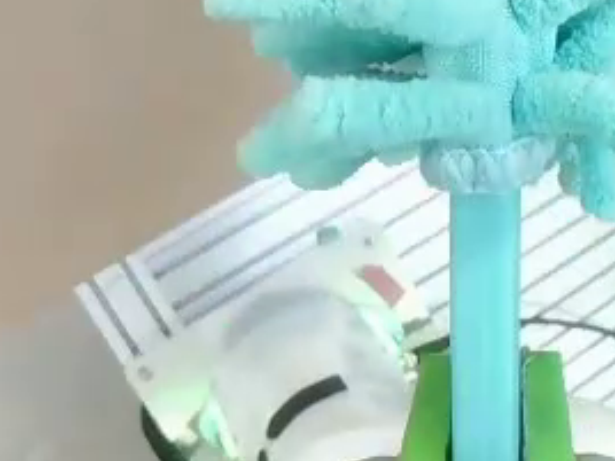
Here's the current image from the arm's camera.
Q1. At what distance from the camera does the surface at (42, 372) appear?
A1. Estimated at 133.8 centimeters.

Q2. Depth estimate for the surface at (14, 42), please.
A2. About 47.8 centimeters from the camera.

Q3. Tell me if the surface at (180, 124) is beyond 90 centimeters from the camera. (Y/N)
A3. N.

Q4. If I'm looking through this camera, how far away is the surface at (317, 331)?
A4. I'd say 61.6 centimeters.

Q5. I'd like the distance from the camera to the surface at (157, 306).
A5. 67.6 centimeters, roughly.

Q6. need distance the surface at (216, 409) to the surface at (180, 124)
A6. It comes to 25.5 centimeters.

